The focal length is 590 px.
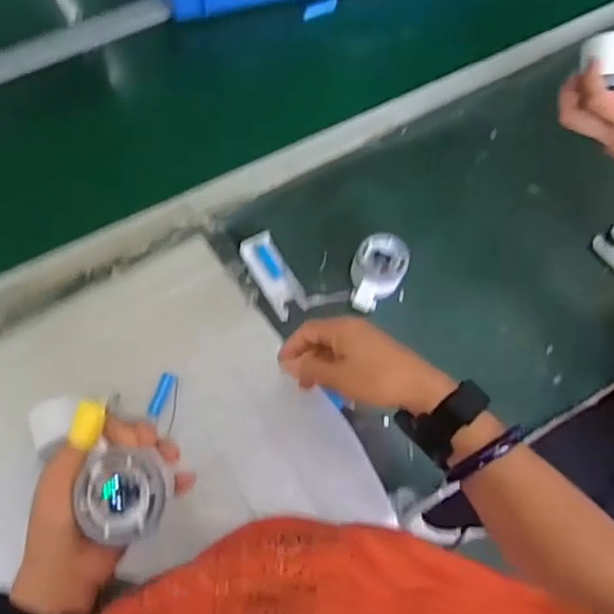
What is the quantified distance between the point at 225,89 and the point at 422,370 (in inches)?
22.60

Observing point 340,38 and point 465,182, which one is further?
point 340,38

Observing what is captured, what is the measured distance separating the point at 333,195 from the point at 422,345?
217 mm

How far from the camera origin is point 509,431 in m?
0.456

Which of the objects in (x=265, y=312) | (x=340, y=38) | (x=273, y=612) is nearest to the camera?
(x=273, y=612)

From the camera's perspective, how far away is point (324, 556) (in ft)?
1.073

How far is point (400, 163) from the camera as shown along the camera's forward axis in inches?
30.87

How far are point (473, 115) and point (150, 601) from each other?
712 mm

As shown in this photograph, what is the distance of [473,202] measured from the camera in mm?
784

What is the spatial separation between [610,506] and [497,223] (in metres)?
0.372

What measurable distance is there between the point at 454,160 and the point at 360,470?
1.392 ft

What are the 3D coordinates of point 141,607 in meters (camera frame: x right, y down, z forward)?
(-0.089, 0.159, 0.322)

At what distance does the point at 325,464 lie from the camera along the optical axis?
0.609m

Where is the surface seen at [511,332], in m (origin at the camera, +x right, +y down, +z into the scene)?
(0.235, 0.026, 0.723)

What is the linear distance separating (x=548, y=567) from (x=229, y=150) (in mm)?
679

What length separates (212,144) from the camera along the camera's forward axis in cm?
87.8

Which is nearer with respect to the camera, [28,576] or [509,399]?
[28,576]

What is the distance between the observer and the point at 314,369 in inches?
20.06

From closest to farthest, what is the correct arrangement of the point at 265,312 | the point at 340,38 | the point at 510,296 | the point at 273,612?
1. the point at 273,612
2. the point at 265,312
3. the point at 510,296
4. the point at 340,38

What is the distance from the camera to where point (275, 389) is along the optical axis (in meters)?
0.625

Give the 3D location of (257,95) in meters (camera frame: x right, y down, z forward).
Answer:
(-0.077, -0.326, 0.881)

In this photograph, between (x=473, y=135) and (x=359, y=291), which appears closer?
(x=359, y=291)

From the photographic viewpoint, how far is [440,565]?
318 mm
